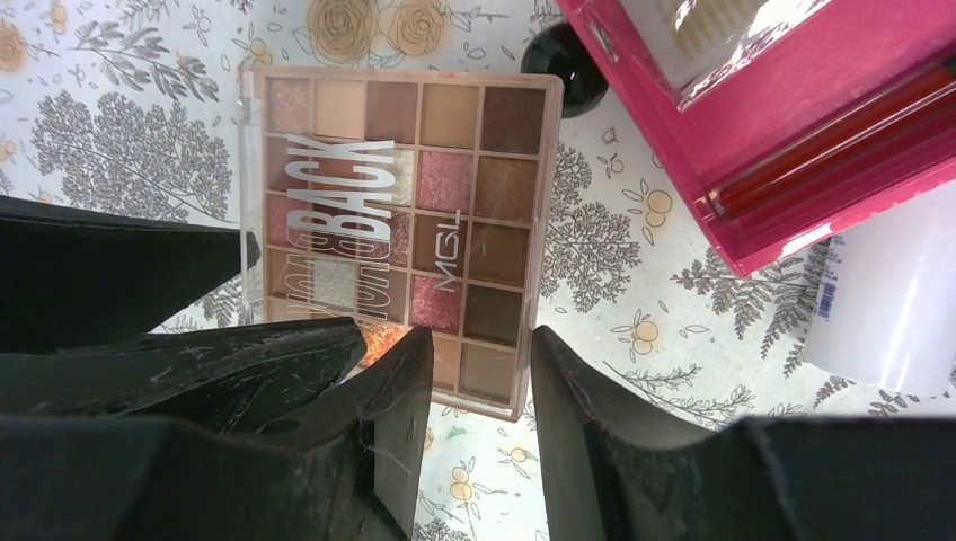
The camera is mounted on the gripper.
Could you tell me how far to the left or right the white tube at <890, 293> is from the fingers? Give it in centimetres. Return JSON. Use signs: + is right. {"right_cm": 14.1}
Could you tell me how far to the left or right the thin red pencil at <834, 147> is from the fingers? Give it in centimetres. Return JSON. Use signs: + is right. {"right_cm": 10.6}
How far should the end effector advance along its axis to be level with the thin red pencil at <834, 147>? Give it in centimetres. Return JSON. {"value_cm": 4.1}
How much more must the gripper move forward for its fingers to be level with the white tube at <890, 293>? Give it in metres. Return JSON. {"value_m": 0.020}
